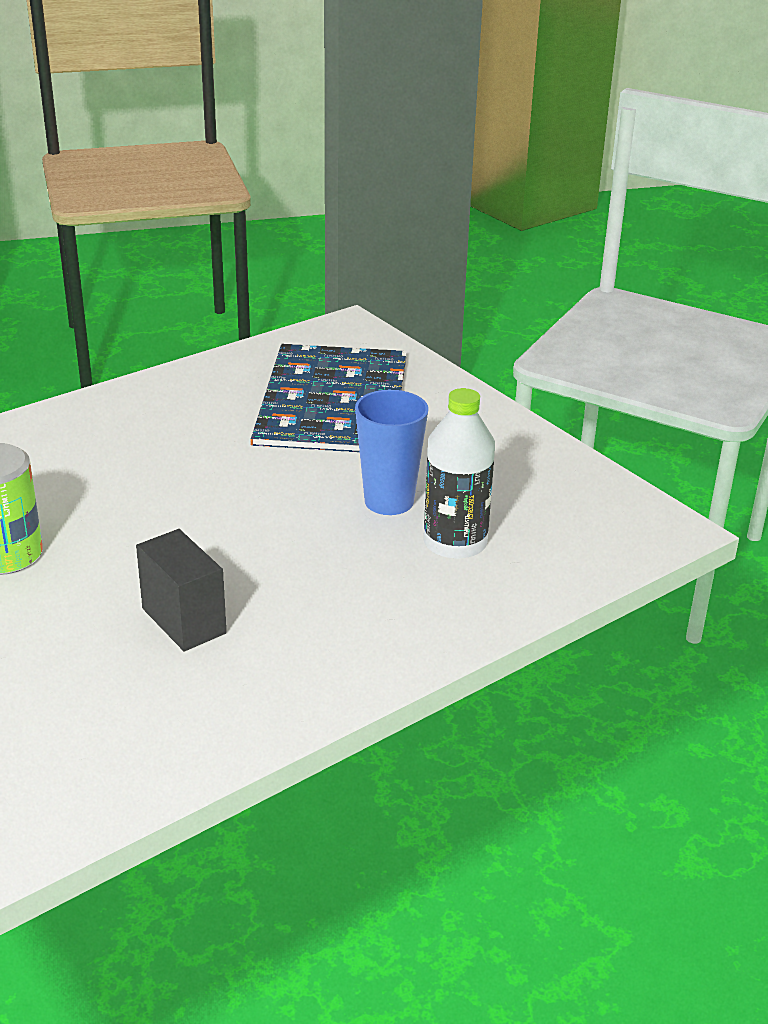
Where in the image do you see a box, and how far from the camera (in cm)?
(182, 589), 117.9 cm

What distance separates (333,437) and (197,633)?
0.373 meters

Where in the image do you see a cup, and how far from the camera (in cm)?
(390,448), 135.0 cm

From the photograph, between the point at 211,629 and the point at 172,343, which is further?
the point at 172,343

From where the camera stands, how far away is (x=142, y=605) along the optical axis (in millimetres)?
1263

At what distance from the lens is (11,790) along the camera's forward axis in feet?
3.518

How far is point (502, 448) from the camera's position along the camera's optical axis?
1.521 meters

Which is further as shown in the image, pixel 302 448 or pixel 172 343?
pixel 172 343

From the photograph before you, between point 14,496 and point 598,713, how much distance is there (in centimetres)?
132.4

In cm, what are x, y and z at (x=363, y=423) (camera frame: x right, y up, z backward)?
(-2.1, 8.9, -134.7)

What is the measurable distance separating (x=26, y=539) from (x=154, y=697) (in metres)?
0.237

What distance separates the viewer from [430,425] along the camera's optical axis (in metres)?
1.560

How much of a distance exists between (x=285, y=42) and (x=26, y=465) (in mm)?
2877

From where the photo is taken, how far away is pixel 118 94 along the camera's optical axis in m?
3.794

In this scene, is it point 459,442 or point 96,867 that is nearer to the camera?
point 96,867

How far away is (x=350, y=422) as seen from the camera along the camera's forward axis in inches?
60.72

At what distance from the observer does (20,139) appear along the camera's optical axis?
12.435ft

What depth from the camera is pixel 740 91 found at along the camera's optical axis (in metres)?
4.310

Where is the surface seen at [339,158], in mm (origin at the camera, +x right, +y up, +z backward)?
(-88, 696, -2651)
